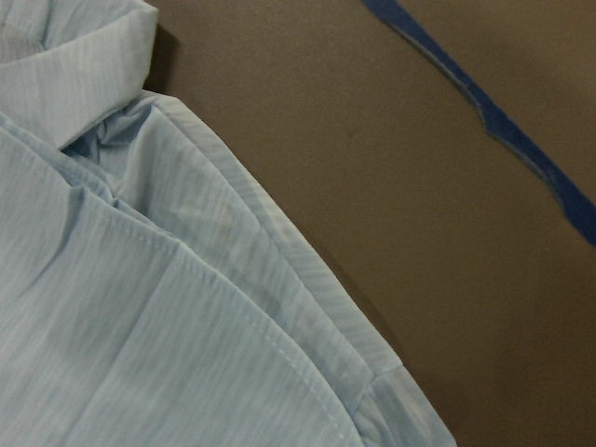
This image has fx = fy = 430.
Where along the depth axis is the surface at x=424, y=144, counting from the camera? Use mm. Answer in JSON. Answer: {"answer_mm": 168}
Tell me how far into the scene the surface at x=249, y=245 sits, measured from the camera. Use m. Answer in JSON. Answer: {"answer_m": 0.181}
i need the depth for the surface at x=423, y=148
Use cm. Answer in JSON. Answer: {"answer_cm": 16.7}
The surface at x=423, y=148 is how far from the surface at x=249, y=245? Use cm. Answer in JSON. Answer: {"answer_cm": 8.0}
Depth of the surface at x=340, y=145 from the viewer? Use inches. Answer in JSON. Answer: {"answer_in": 6.9}
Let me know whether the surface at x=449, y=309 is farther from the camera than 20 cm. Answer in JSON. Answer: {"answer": false}
